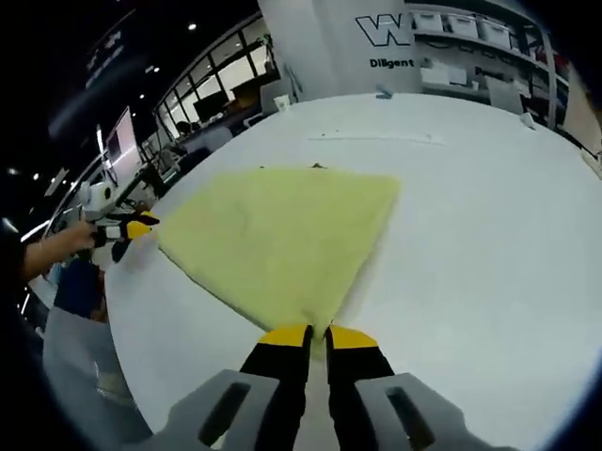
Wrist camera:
[INFO] the point at 349,320 depth value: 138 mm
[INFO] the garment at pixel 282,236 camera depth: 206 mm
[INFO] the point at 341,301 camera distance: 147 mm
[INFO] d(the point at 450,308, the garment at pixel 282,236): 170 mm
